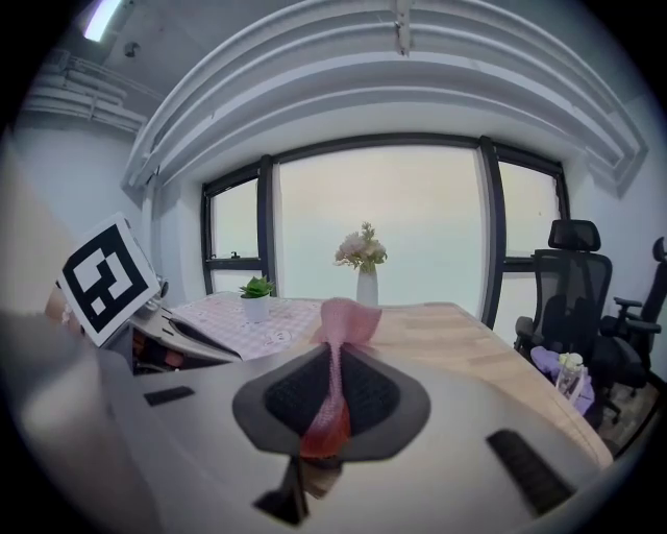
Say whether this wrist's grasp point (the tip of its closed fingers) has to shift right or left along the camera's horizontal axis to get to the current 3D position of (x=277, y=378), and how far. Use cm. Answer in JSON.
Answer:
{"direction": "left", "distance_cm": 1.9}

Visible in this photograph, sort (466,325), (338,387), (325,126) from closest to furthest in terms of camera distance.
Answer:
(338,387) < (466,325) < (325,126)

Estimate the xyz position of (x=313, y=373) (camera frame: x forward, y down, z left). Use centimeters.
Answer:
(8.2, 6.2, 1.3)

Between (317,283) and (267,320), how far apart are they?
0.699m

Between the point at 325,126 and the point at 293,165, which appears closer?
the point at 325,126

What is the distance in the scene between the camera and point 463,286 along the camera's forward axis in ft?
2.992

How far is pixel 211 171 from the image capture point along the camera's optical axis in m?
1.155

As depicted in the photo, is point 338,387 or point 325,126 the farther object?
point 325,126

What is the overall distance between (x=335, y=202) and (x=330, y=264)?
1.501 feet

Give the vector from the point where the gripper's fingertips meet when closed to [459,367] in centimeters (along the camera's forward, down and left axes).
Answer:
(15.1, 16.6, -27.9)

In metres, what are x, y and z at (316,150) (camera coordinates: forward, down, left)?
(1.032, -0.890, 0.145)

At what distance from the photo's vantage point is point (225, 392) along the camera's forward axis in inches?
1.75

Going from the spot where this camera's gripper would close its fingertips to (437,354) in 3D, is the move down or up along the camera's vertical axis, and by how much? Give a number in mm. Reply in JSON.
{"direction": "down", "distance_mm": 159}

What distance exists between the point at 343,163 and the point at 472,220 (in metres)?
1.001

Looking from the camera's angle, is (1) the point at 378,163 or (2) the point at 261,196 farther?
(2) the point at 261,196

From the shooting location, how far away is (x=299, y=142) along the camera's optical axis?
3.200 ft

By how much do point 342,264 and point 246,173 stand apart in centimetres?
135.3

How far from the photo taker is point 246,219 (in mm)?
1324

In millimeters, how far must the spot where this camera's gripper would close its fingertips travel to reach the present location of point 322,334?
6

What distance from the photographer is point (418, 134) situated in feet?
2.671

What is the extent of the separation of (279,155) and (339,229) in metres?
0.816

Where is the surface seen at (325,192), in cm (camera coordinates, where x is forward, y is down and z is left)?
(111.1, -56.5, 7.2)

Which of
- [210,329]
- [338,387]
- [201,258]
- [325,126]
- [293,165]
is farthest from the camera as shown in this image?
[201,258]

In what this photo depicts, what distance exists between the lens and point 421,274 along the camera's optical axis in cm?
99.3

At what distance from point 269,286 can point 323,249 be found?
661mm

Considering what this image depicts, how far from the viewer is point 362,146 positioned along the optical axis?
3.164 feet

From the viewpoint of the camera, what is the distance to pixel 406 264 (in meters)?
1.014
